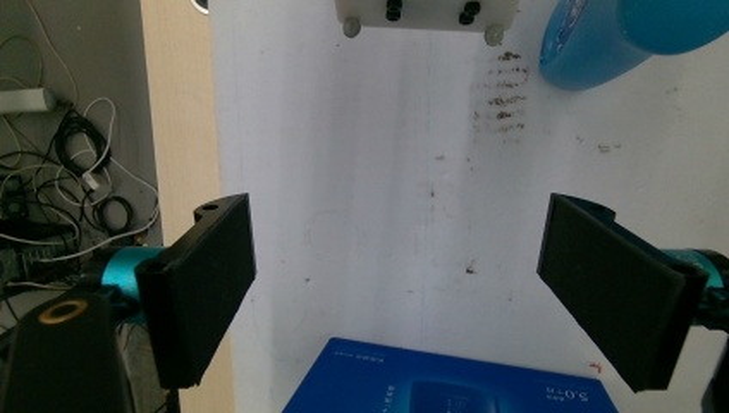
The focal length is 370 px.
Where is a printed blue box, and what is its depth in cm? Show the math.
Position in the image: (365, 377)
Endpoints: (306, 376), (571, 376)
Size in the image = 571 − 306 = 265 px
Actual size ≈ 23.2 cm
Distance from the camera = focal length × actual size ÷ size in the image = 370 × 23.2 ÷ 265 = 32.4 cm
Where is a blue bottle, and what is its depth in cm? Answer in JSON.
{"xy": [606, 33], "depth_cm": 17.7}
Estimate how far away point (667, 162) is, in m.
0.282
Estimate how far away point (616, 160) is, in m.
0.290
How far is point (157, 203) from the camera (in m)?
1.253
